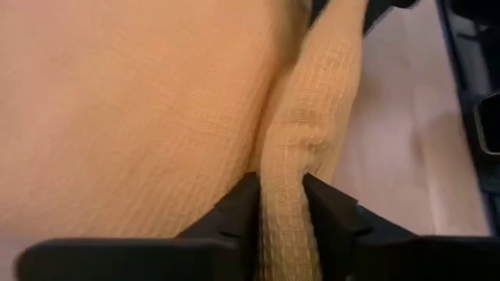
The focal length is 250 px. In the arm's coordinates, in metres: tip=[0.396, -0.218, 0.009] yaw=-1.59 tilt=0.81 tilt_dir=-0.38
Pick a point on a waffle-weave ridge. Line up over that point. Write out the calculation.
Waffle-weave ridge: at (285, 211)
Where the gripper would land: (275, 187)
Gap right in the picture: about -0.004 m
Gap up in the picture: about -0.012 m
Picture right, in the arm's axes = (cos(yaw), sin(yaw)) = (cos(-1.59), sin(-1.59)) = (-0.019, -1.000)
Picture up, in the arm's axes = (-sin(yaw), cos(yaw)) = (1.000, -0.019)
Move = gap right * picture right + gap up * picture up = -0.004 * (-0.019, -1.000) + (-0.012) * (1.000, -0.019) = (-0.012, 0.004) m
Goal = tip + move = (0.396, -0.218) + (-0.012, 0.004) = (0.384, -0.214) m
Length of the move = sqrt((-0.012)^2 + 0.004^2) = 0.013 m
Already lined up (within 0.02 m)? 0.013 < 0.02, so yes
